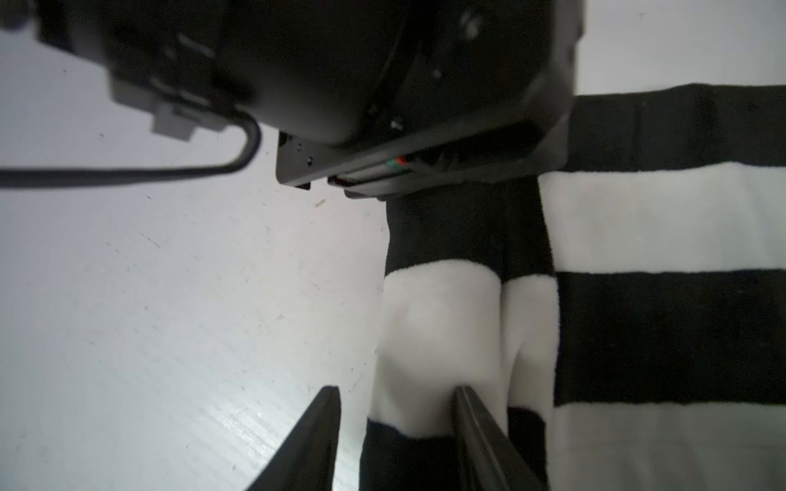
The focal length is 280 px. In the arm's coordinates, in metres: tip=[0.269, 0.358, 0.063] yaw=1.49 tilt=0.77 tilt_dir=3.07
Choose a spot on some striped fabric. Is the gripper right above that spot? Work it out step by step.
Striped fabric: at (585, 290)
Spot straight below the gripper: (394, 396)
Offset right in the picture ≈ 0.101 m
Offset up in the picture ≈ 0.042 m
Picture right, in the arm's axes = (cos(yaw), sin(yaw)) = (cos(1.49), sin(1.49)) = (0.081, 0.997)
Picture up, in the arm's axes = (-sin(yaw), cos(yaw)) = (-0.997, 0.081)
Move = offset right × picture right + offset up × picture up = 0.101 × (0.081, 0.997) + 0.042 × (-0.997, 0.081) = (-0.034, 0.104) m
New position = tip + move = (0.269, 0.358) + (-0.034, 0.104) = (0.235, 0.462) m
Distance to move = √((-0.034)² + 0.104²) = 0.109 m
Lined up (within 0.02 m)? 0.109 ≥ 0.02, so no
